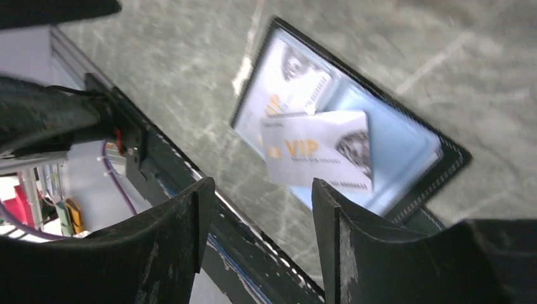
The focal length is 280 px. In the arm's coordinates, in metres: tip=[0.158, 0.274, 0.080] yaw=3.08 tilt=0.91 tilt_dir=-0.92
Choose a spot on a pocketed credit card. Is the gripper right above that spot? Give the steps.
Pocketed credit card: pixel (316, 145)
Going straight down, the gripper lands at: (319, 162)
Error right in the picture ≈ -0.003 m
Error up in the picture ≈ 0.012 m
Picture right, in the arm's axes = (cos(yaw), sin(yaw)) = (cos(3.08), sin(3.08)) = (-0.998, 0.062)
Picture up, in the arm's axes = (-sin(yaw), cos(yaw)) = (-0.062, -0.998)
Move = error right × picture right + error up × picture up = -0.003 × (-0.998, 0.062) + 0.012 × (-0.062, -0.998) = (0.002, -0.012) m
Target = tip + move = (0.158, 0.274) + (0.002, -0.012) = (0.160, 0.262) m
Distance to move = √(0.002² + (-0.012)²) = 0.012 m
Lined up (within 0.02 m)? 0.012 < 0.02, so yes
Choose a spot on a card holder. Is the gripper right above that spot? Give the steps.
Card holder: pixel (418, 158)
Going straight down, the gripper lands at: (319, 162)
Error right in the picture ≈ 0.061 m
Error up in the picture ≈ 0.012 m
Picture right, in the arm's axes = (cos(yaw), sin(yaw)) = (cos(3.08), sin(3.08)) = (-0.998, 0.062)
Picture up, in the arm's axes = (-sin(yaw), cos(yaw)) = (-0.062, -0.998)
Move = error right × picture right + error up × picture up = 0.061 × (-0.998, 0.062) + 0.012 × (-0.062, -0.998) = (-0.062, -0.008) m
Target = tip + move = (0.158, 0.274) + (-0.062, -0.008) = (0.096, 0.266) m
Distance to move = √((-0.062)² + (-0.008)²) = 0.063 m
Lined up (within 0.02 m)? 0.063 ≥ 0.02, so no
